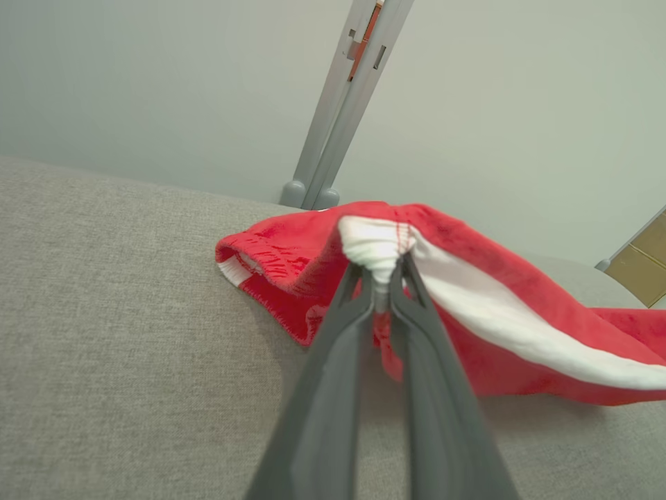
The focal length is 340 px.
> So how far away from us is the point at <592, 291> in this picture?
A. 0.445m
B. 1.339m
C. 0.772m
A.
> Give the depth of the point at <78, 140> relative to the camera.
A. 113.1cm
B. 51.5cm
B.
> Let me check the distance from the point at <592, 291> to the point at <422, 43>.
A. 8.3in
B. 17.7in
B.
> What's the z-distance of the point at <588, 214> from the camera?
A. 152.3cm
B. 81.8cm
B.
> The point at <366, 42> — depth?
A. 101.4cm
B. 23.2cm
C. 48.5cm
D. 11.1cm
C.
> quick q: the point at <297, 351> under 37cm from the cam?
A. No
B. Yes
B.
